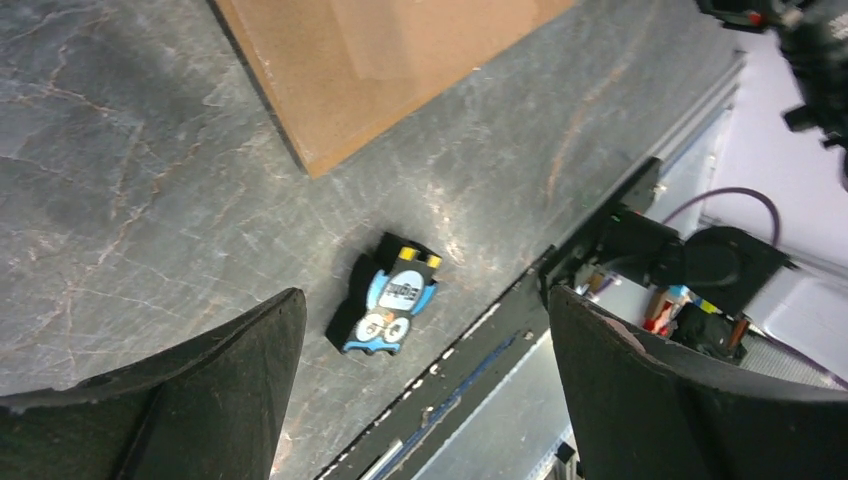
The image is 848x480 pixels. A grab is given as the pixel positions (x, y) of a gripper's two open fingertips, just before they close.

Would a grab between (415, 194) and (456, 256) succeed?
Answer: No

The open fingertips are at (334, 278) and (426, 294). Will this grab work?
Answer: Yes

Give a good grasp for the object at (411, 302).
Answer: [[349, 356], [412, 222]]

